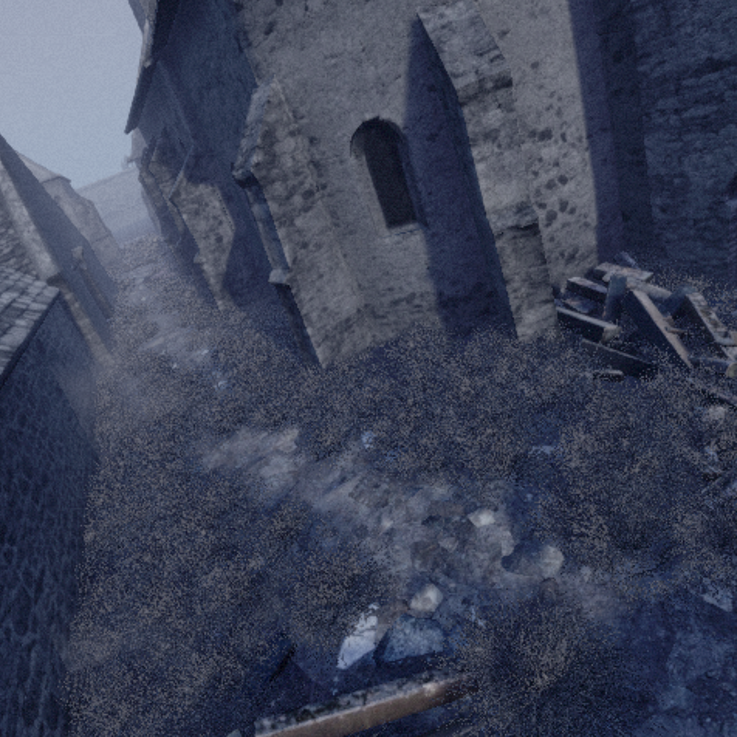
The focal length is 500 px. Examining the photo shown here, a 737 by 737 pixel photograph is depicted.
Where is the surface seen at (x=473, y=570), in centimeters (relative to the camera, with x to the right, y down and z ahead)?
(100, 197, 506)

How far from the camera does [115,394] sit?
11887 millimetres

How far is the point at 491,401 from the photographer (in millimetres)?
6835

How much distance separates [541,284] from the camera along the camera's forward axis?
7295 mm

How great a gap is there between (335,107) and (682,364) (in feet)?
20.3

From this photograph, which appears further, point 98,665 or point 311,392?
point 311,392

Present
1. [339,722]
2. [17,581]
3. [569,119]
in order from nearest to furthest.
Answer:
1. [339,722]
2. [17,581]
3. [569,119]

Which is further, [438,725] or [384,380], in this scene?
[384,380]

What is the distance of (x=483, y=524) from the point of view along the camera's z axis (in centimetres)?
543

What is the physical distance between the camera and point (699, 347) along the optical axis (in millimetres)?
6424

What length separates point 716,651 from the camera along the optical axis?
3.94 meters

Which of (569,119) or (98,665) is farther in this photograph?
(569,119)

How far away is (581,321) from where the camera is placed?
7.47 meters

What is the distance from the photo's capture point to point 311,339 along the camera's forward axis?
902cm

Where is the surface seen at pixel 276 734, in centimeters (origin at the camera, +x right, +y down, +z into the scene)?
(-69, 265, 369)

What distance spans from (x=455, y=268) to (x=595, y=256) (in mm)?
2590

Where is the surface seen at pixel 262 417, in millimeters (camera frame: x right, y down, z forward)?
(-1913, 852, 8729)

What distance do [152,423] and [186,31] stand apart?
27.2 feet

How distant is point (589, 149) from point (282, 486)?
24.1 feet

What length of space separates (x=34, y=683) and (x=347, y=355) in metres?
6.63

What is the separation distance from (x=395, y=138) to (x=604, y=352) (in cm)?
456

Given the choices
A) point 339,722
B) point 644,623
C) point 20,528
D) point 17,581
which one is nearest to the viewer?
point 339,722

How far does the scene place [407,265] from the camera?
8.97 meters
